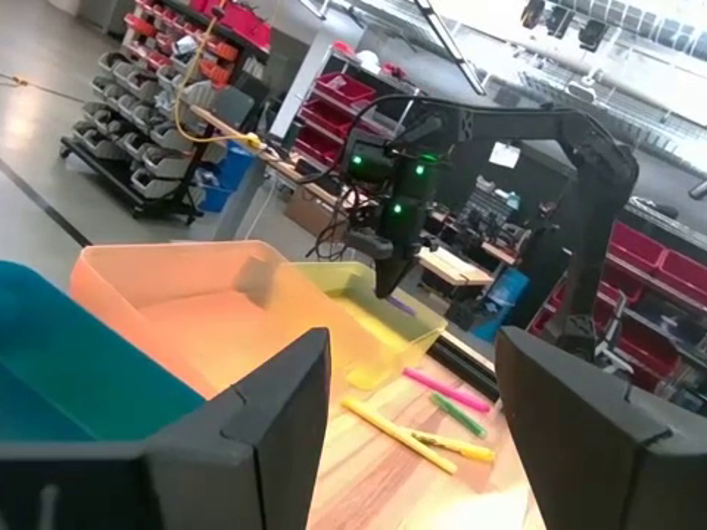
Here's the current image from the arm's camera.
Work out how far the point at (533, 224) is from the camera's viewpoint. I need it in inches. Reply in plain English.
In camera coordinates, the point at (533, 224) has a depth of 183.6 inches.
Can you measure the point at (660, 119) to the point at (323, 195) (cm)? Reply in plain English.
Between the point at (660, 119) and the point at (323, 195), the distance is 384.2 centimetres.
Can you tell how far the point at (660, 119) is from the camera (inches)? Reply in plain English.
The point at (660, 119) appears at a camera distance of 171.6 inches.
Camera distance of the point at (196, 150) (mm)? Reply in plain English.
The point at (196, 150) is at a depth of 3092 millimetres.
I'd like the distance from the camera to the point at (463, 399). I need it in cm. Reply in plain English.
From where the picture was taken, the point at (463, 399) is about 66.7 centimetres away.
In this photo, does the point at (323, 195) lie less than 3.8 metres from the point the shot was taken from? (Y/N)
Y
